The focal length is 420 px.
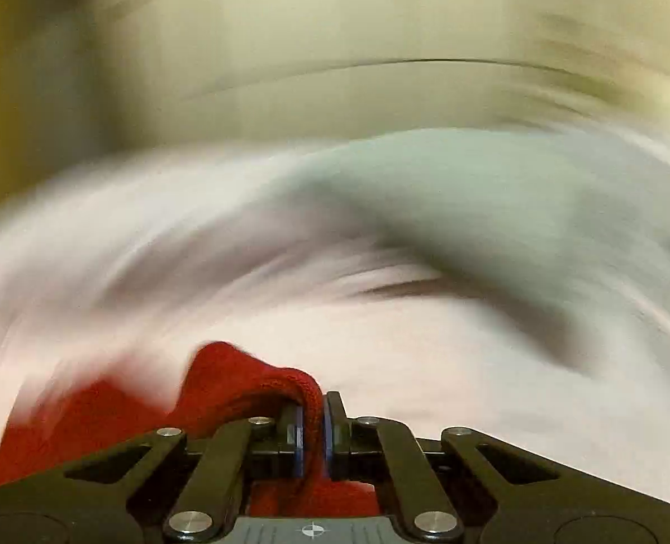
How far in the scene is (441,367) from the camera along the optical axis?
15.61 inches

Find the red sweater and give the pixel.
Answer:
[252, 379]

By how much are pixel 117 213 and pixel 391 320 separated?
456 millimetres

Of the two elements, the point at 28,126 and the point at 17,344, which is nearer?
the point at 17,344

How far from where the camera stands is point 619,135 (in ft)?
2.57

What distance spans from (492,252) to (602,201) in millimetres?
370

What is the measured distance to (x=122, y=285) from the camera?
536 millimetres

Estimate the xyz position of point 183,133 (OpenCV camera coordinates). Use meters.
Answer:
(-0.698, -0.659, 1.801)

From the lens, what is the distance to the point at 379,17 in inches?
62.60

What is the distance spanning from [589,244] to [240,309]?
0.50m

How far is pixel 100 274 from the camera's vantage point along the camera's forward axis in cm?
53.0

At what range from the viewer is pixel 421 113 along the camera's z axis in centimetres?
178.3

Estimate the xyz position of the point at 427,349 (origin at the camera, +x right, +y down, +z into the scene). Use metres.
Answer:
(0.096, 0.078, 0.418)

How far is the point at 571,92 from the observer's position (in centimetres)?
151.1

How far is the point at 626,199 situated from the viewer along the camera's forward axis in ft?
1.95

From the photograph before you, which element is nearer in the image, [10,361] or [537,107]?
[10,361]

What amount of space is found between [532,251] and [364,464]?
37.0 centimetres

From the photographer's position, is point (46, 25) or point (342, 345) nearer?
point (342, 345)
